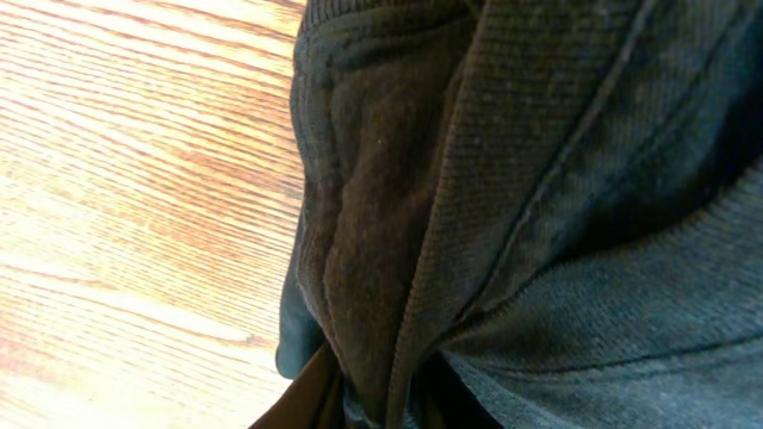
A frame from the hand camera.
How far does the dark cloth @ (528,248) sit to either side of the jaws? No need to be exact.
right by 4cm

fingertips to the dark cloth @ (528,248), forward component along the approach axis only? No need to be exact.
3cm

